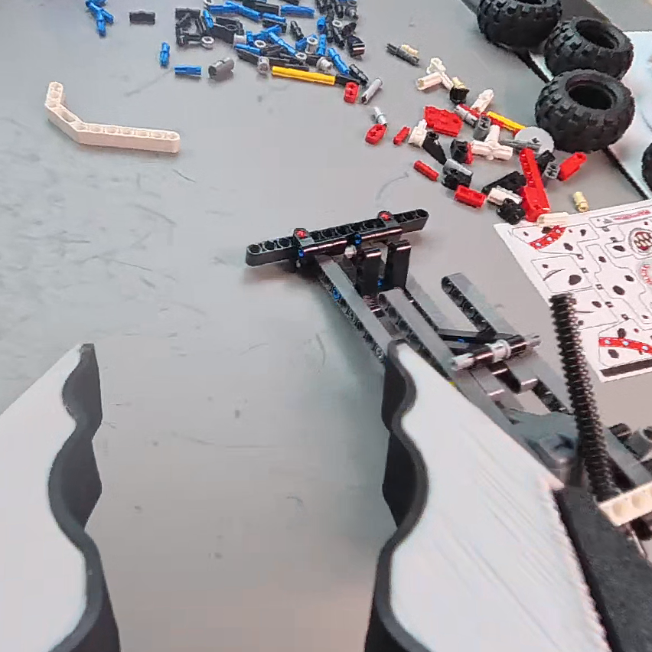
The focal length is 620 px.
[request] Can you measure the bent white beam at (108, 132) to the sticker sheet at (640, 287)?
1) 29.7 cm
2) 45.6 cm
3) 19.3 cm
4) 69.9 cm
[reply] 1)
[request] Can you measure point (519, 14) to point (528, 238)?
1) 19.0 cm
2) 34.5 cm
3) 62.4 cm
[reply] 1)
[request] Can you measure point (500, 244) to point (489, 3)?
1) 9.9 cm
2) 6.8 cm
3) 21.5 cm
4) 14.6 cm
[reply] 3)
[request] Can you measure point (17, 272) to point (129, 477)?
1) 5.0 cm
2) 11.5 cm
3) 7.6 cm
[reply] 2)
